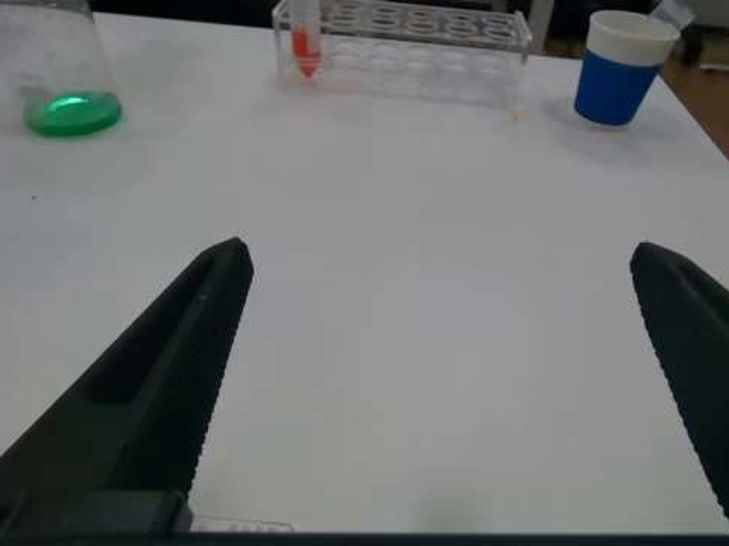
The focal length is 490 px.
Which one is less deep in the scene, the spot at pixel (409, 393) or the spot at pixel (43, 200)?
Answer: spot at pixel (409, 393)
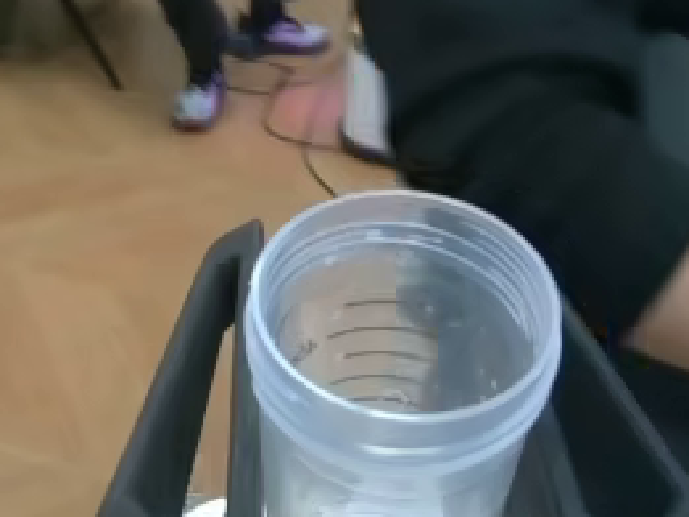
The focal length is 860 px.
Which one is less deep in the scene, the spot at pixel (360, 154) or the spot at pixel (159, 40)?
Answer: spot at pixel (360, 154)
